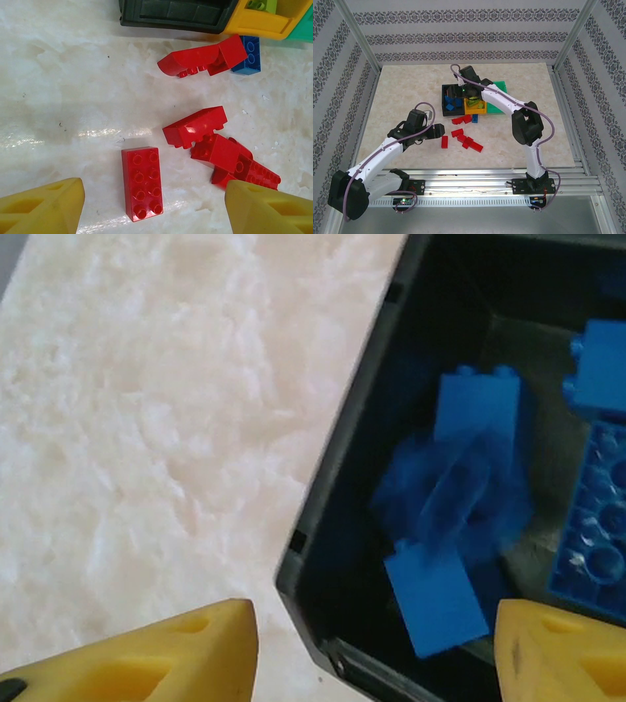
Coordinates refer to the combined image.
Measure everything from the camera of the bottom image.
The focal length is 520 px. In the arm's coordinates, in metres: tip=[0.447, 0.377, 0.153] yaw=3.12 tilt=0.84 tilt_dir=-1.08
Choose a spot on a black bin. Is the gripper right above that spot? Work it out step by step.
Black bin: at (346, 477)
Going straight down, the gripper lands at: (531, 590)
Error right in the picture ≈ -0.045 m
Error up in the picture ≈ 0.040 m
Picture right, in the arm's axes = (cos(yaw), sin(yaw)) = (cos(3.12), sin(3.12)) = (-1.000, 0.022)
Picture up, in the arm's axes = (-sin(yaw), cos(yaw)) = (-0.022, -1.000)
Move = error right · picture right + error up · picture up = -0.045 · (-1.000, 0.022) + 0.040 · (-0.022, -1.000) = (0.044, -0.041) m
Target = tip + move = (0.447, 0.377) + (0.044, -0.041) = (0.491, 0.336) m
Distance to move = √(0.044² + (-0.041)²) = 0.060 m
Lined up (within 0.02 m)? 0.060 ≥ 0.02, so no
